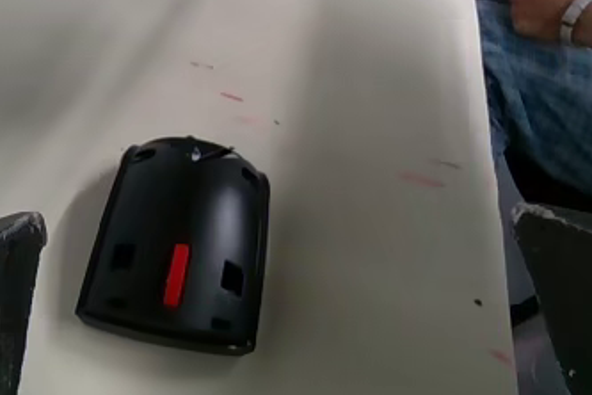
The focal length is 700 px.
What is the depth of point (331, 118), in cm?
34.7
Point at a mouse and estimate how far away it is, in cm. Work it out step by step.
Position in the image: (175, 269)
Edges: (99, 227), (266, 256)
Size in pixels = √((266 − 99)² + (256 − 227)²) = 169 px
Actual size ≈ 5.6 cm
Distance from the camera = focal length × actual size / size in pixels = 700 × 5.6 / 169 = 23.2 cm
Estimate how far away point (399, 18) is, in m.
0.46
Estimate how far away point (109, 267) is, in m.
0.22
